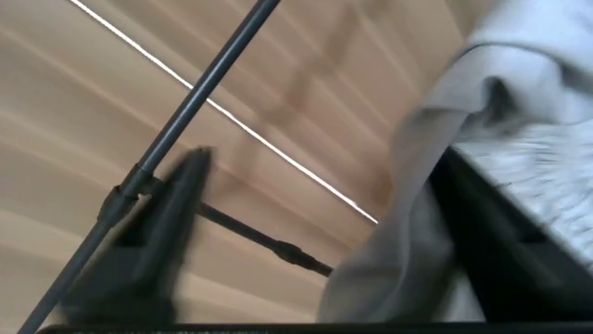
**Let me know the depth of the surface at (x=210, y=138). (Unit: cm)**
65.4 cm

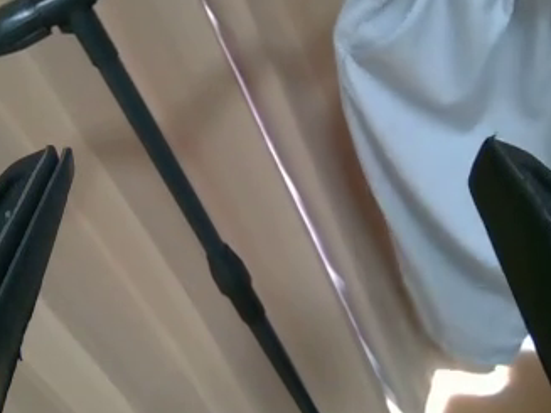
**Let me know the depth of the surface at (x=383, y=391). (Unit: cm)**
108.6 cm

